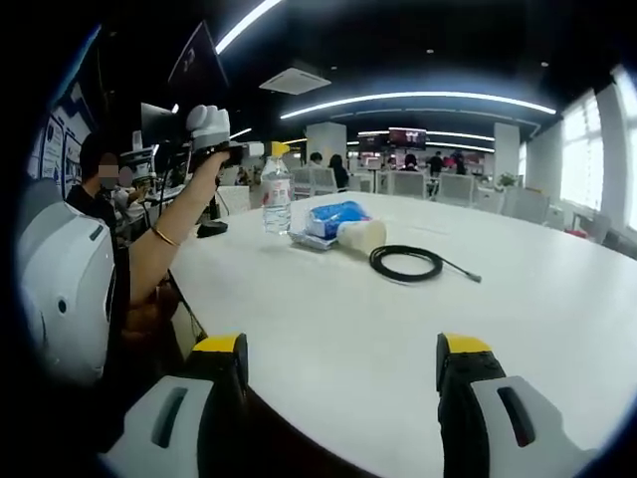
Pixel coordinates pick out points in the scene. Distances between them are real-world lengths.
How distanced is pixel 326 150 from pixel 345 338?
18.972 ft

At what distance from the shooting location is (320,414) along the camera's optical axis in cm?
12.5

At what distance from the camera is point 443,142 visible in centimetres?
480.2

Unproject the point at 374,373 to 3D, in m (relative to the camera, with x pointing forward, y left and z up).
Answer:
(0.166, -0.036, -0.122)

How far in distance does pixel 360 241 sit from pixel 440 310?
19.4 centimetres

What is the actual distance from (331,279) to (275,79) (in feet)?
12.95

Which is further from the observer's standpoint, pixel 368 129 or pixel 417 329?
pixel 368 129

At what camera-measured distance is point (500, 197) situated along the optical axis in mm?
2337

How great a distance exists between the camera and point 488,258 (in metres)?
0.39

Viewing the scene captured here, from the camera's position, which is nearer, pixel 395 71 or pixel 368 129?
pixel 395 71

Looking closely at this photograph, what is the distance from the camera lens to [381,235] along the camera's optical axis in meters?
0.41

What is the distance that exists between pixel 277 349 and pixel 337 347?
0.06 metres

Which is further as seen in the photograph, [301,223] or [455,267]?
[301,223]

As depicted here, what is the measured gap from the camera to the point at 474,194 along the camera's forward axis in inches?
88.87

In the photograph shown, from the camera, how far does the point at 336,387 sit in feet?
0.50

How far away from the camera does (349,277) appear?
1.108 feet

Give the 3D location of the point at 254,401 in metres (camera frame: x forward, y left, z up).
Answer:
(0.135, 0.071, -0.140)

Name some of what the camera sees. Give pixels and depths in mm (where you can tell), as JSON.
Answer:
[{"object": "blue packet", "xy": [334, 217], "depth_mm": 472}, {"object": "cream cup", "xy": [361, 236], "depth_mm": 386}, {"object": "upright bottle", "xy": [276, 200], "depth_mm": 396}, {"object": "coiled black cable", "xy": [406, 262]}, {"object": "white table", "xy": [328, 319], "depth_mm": 243}]
